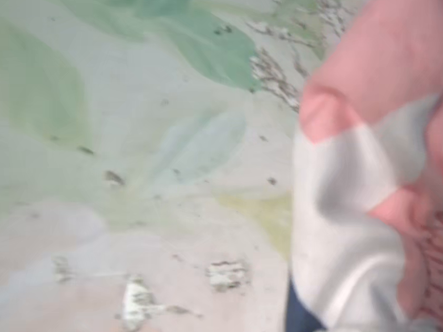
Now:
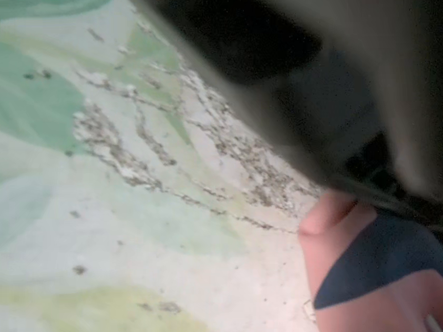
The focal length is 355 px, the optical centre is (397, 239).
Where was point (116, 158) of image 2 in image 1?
[283, 91]
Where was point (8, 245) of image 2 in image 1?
[225, 163]
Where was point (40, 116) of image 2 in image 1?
[229, 63]
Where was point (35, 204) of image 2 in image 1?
[237, 132]
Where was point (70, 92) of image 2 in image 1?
[245, 41]
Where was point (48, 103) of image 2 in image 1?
[232, 52]
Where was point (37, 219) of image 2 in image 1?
[239, 143]
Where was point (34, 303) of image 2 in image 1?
[248, 206]
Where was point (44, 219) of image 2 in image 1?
[244, 143]
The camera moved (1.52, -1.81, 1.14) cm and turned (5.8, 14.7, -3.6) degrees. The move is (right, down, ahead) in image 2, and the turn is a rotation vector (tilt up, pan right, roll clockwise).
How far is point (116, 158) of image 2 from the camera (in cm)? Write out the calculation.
In image 1: (283, 91)
Lens distortion: small, but non-square pixels can throw off triangulation
Depth by eye ≈ 10.8 cm
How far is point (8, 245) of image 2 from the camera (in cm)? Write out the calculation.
In image 1: (225, 163)
Lens distortion: small, but non-square pixels can throw off triangulation
Depth by eye ≈ 9.0 cm
